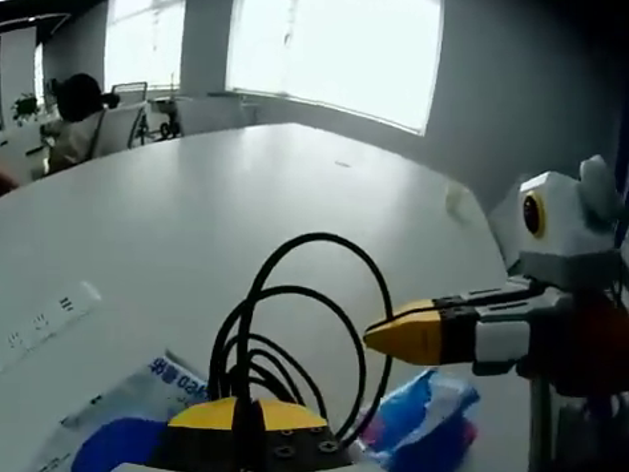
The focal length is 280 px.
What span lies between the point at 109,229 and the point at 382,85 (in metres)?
2.038

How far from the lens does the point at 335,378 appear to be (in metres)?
0.251

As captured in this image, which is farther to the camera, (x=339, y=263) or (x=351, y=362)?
(x=339, y=263)

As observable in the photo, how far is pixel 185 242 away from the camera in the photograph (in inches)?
15.16

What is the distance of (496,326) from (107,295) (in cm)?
37.7

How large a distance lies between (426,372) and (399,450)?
99 mm

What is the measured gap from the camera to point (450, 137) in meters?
1.779

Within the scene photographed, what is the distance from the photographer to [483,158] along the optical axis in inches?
67.78

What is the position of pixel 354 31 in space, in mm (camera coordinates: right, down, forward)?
(378, -1536, 1696)

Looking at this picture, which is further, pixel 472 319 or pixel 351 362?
pixel 351 362

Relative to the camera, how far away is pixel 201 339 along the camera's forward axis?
0.842ft

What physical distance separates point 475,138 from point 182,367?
2133 millimetres

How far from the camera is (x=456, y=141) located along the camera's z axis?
176.9 cm

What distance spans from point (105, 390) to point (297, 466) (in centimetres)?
23.6

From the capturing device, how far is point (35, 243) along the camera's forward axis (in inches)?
12.20

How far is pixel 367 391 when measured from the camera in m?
0.245

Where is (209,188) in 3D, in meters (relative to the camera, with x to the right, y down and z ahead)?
(-0.213, -0.102, 0.546)

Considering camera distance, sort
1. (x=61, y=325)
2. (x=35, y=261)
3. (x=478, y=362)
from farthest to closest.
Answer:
1. (x=35, y=261)
2. (x=61, y=325)
3. (x=478, y=362)

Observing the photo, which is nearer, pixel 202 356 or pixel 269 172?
pixel 202 356

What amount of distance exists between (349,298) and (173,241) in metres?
0.266

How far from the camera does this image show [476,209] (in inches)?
34.00

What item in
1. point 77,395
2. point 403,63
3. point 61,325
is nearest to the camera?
point 77,395

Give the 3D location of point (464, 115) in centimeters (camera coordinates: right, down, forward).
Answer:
(109.6, -86.5, 166.3)
